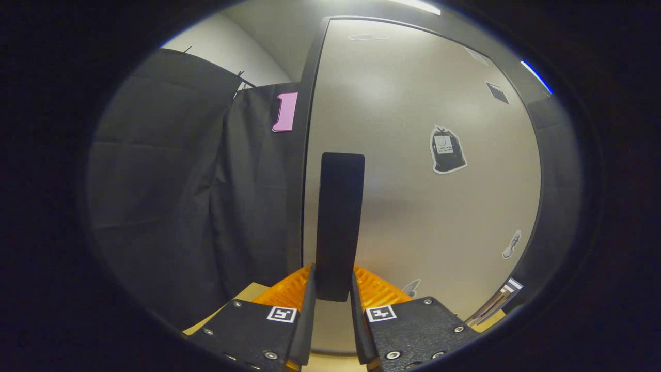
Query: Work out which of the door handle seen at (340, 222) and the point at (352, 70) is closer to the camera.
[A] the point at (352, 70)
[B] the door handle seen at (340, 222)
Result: [B]
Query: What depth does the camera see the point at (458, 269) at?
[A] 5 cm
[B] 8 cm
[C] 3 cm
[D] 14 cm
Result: [D]
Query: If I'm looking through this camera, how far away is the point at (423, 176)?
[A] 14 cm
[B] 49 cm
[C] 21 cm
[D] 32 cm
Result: [A]
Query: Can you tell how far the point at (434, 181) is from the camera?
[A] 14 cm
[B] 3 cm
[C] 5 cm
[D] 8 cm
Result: [A]
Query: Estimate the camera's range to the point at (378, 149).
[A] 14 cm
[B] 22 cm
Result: [A]
